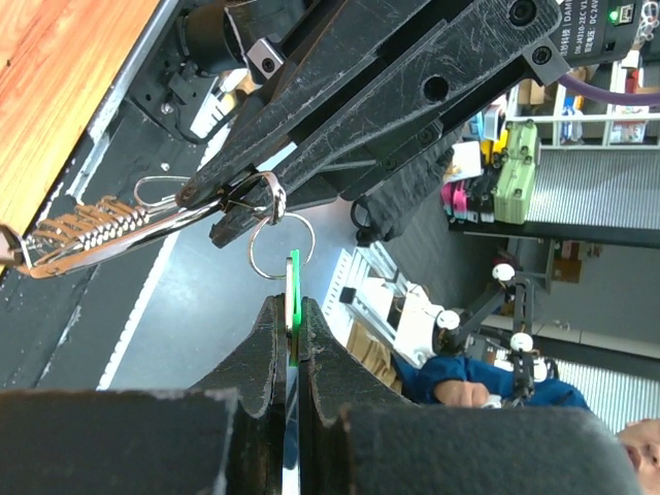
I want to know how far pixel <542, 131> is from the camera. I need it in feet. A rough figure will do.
approximately 13 feet
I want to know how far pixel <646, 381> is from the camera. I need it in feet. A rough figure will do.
approximately 12 feet
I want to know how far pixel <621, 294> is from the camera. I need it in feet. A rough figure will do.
approximately 13 feet
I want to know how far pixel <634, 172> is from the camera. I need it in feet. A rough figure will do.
approximately 12 feet
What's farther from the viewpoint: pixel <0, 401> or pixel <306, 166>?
pixel <306, 166>
